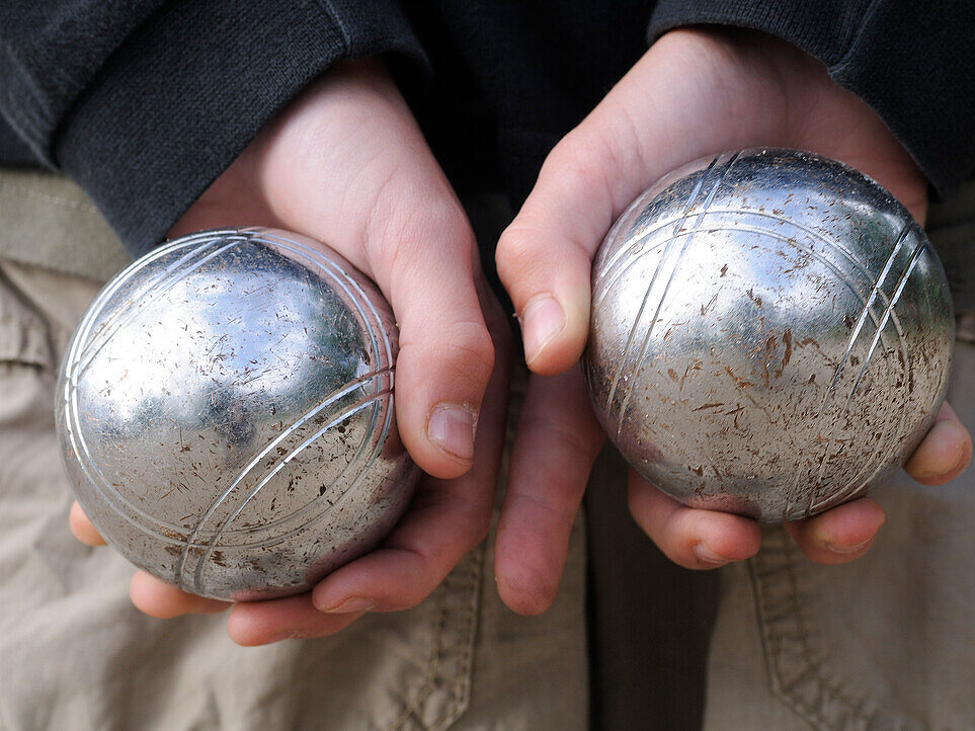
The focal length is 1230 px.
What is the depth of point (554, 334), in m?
0.241
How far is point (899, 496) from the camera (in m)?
0.300
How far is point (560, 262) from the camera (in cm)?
24.9
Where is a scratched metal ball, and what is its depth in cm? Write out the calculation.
Position in the image: (768, 332)
Edges: (675, 496), (859, 172)
Size in pixels = √((859 − 675)² + (496 − 172)²) = 373 px
True size ≈ 7.3 cm
Distance = focal length × true size / size in pixels = 1230 × 7.3 / 373 = 24.1 cm
